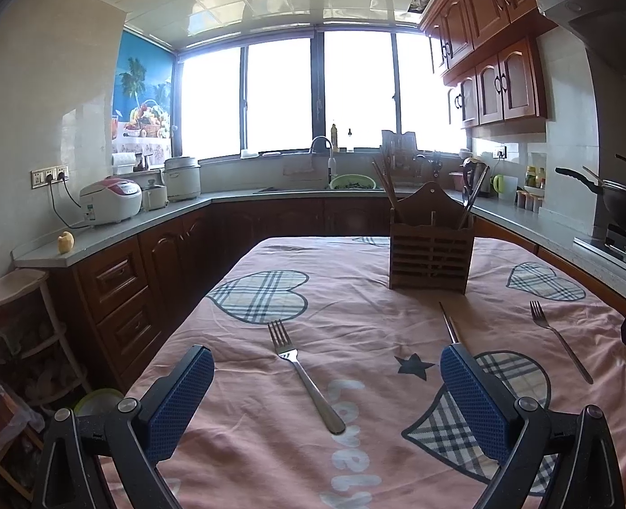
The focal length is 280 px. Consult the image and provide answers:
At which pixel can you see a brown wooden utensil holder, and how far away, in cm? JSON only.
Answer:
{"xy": [430, 251], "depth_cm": 46.7}

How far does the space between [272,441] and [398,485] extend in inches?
4.58

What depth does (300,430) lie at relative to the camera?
8.65 inches

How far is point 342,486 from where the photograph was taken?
15.9cm

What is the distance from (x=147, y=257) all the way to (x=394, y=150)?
1860mm

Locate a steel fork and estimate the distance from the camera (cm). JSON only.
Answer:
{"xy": [308, 378], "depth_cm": 29.0}

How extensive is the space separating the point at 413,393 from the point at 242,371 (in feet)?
0.64

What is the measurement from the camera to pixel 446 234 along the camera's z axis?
450mm

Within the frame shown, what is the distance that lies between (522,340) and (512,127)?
1.68 metres

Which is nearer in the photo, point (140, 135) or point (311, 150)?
point (140, 135)

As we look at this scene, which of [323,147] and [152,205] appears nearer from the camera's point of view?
[152,205]

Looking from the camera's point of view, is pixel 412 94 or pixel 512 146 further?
pixel 412 94

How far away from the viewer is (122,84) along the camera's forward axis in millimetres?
1250

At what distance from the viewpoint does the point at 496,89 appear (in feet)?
3.91

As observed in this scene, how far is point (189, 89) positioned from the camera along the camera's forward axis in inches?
80.89

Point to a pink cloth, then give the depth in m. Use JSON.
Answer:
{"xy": [368, 301], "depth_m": 0.456}

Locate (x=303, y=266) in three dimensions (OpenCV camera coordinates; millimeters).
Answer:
(-22, 26, 622)

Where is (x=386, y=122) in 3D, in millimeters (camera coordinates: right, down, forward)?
(607, -1110, 2111)

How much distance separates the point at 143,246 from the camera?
1052 mm

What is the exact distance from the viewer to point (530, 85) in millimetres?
838
